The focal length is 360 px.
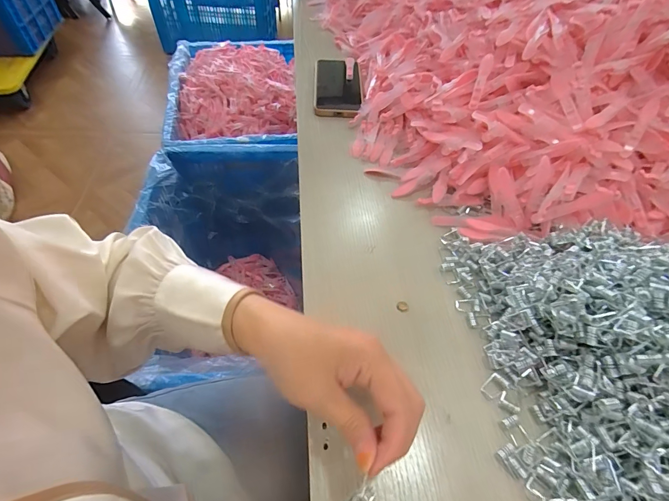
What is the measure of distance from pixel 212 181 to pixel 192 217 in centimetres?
12.0

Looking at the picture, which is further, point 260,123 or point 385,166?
point 260,123

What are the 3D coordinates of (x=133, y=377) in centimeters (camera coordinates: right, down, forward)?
(-34.1, 21.6, 60.4)

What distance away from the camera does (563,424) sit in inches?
10.85

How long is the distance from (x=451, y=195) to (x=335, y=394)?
0.282 meters

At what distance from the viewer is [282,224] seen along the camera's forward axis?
99.2 centimetres

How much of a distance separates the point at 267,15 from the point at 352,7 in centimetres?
169.4

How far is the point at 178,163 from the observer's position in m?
0.979

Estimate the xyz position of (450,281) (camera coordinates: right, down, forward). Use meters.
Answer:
(0.119, 0.032, 0.366)

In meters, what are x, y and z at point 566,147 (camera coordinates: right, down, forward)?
(0.248, -0.111, 0.381)

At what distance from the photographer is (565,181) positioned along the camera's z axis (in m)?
0.370

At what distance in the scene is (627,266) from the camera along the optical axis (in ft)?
0.973

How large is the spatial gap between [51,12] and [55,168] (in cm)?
95.3

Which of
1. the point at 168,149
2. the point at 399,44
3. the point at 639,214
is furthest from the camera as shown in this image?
the point at 168,149

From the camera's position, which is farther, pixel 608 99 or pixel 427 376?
pixel 608 99

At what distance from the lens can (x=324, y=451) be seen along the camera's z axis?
26.7 cm

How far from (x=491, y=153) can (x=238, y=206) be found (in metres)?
0.838

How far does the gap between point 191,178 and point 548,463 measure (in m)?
1.011

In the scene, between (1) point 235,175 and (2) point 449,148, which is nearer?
(2) point 449,148

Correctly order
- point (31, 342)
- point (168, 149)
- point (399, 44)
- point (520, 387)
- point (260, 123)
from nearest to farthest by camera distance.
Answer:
point (31, 342) < point (520, 387) < point (399, 44) < point (168, 149) < point (260, 123)

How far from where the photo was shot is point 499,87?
44.9 centimetres

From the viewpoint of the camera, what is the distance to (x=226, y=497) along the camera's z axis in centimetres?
41.4

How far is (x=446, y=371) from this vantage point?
315mm
